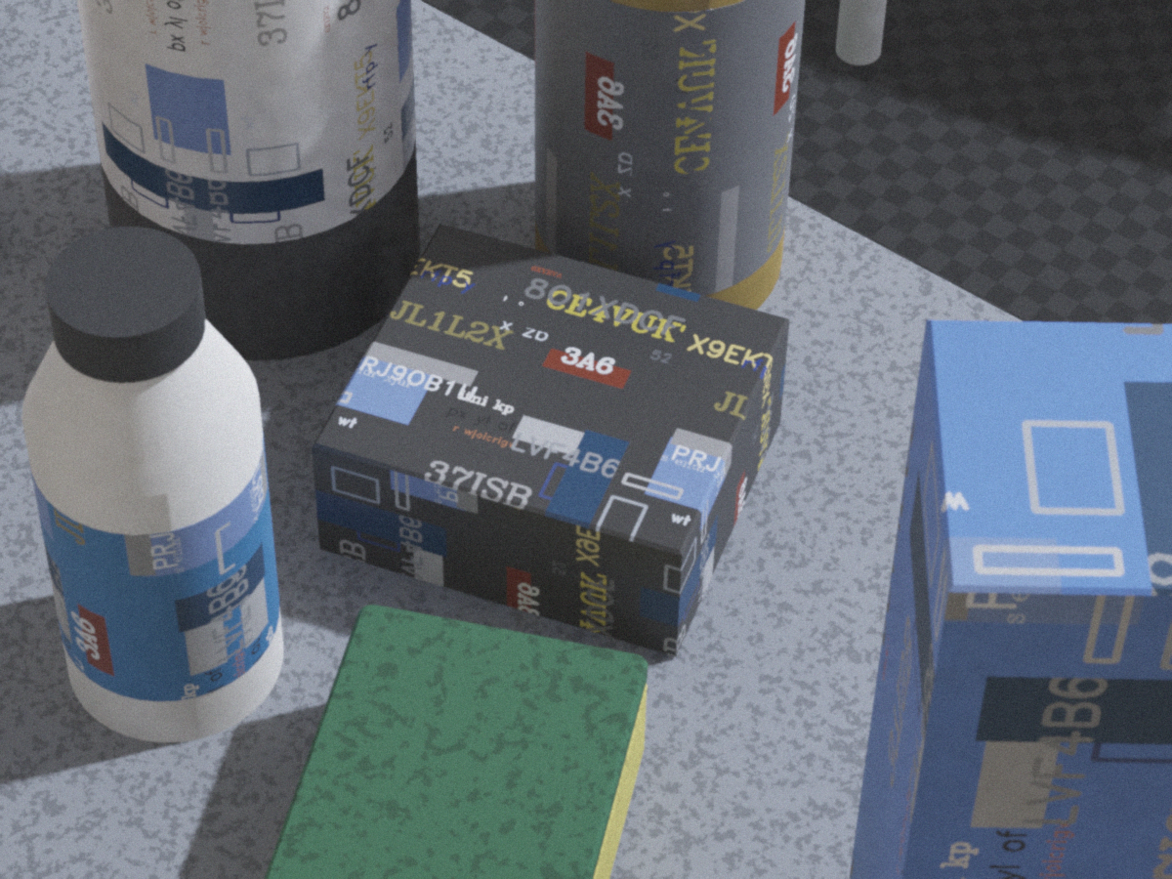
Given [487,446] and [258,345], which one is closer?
[487,446]

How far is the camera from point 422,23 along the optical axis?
83.6 cm

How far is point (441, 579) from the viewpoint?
70.6 centimetres

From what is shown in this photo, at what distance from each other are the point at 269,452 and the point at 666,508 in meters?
0.110

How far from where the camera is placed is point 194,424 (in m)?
0.616

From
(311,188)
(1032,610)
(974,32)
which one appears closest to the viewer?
(1032,610)

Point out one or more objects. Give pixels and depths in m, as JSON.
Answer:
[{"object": "box", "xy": [552, 437], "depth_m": 0.689}]

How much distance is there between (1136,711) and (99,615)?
0.237 meters

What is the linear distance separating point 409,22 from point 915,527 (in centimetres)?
23.5

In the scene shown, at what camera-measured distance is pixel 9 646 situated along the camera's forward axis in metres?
0.696

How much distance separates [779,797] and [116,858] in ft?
0.465

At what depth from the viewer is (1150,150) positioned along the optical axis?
6.195 ft

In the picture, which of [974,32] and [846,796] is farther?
[974,32]

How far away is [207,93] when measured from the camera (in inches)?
27.13

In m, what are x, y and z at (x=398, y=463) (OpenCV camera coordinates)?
(-0.041, 0.005, 0.684)

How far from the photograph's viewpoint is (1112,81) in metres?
1.929

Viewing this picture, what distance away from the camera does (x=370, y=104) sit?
71.0cm

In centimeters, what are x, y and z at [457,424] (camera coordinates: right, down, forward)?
(-2.8, -0.3, 69.2)
